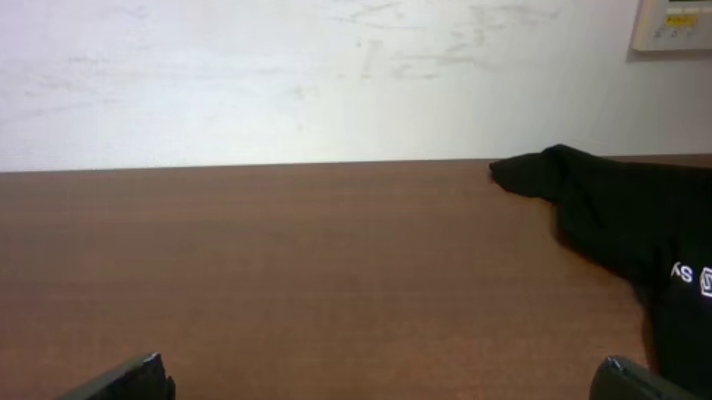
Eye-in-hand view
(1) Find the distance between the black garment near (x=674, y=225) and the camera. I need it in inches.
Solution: 17.1 in
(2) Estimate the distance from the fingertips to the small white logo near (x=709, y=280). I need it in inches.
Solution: 14.2 in
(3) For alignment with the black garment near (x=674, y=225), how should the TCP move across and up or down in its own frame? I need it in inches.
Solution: Right 11.1 in, down 4.8 in
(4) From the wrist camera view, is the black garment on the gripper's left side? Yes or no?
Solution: No
